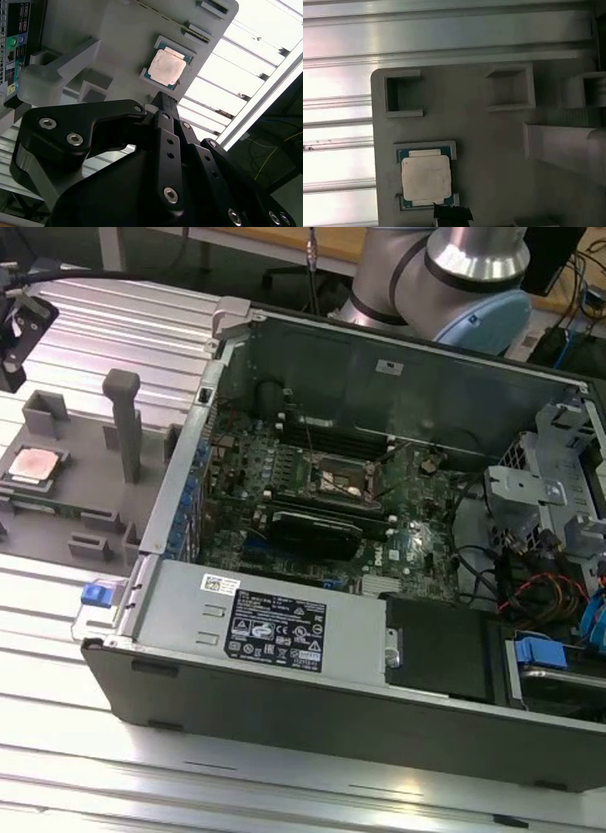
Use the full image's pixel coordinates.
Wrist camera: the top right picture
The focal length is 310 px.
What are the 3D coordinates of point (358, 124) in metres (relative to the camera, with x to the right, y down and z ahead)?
(-0.091, 0.010, 0.286)

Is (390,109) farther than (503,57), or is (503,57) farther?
(503,57)

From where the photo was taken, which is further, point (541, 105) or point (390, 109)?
point (541, 105)

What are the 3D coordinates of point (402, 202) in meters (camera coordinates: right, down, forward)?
(-0.047, 0.079, 0.273)

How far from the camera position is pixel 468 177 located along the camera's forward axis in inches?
11.39

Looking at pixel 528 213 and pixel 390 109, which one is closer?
pixel 390 109

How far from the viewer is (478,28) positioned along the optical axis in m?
0.30

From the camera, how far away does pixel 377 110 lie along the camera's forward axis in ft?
0.93

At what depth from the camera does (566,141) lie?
210 millimetres

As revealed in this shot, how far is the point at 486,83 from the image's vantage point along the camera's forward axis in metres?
0.29

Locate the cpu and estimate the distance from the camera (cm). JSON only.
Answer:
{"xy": [427, 179], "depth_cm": 27.1}

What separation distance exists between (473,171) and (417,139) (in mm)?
60

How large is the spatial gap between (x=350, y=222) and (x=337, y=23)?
192 mm

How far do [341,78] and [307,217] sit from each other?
0.443ft

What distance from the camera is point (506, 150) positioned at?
29.3 centimetres

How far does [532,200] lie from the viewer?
29.5cm

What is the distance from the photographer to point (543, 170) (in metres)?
0.30
